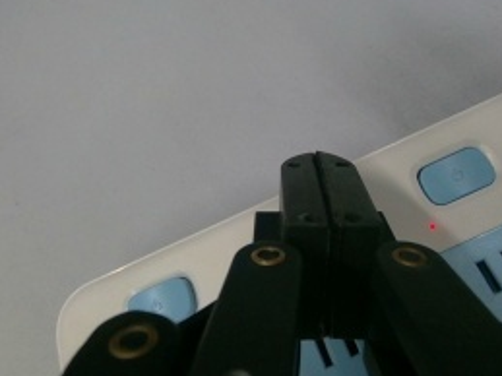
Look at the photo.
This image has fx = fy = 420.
(1) Please work out how wide the blue switch at 458,175 is.
Solution: 10 mm
(2) How long is the blue switch at 458,175 from one end to the other?
Solution: 18 mm
